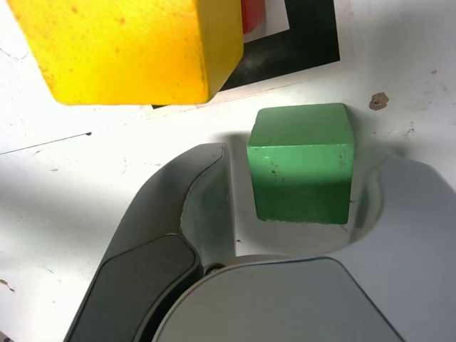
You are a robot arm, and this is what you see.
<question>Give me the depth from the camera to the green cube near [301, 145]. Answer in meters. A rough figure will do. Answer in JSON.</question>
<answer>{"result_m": 0.10}</answer>
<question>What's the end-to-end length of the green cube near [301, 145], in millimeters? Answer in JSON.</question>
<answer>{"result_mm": 54}</answer>
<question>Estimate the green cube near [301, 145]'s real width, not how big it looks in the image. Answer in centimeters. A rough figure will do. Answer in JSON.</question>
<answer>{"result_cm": 4}</answer>
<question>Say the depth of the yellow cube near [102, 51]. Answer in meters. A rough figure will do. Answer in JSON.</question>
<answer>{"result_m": 0.06}</answer>
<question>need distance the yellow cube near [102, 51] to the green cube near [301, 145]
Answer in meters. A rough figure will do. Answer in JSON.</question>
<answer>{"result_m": 0.07}</answer>
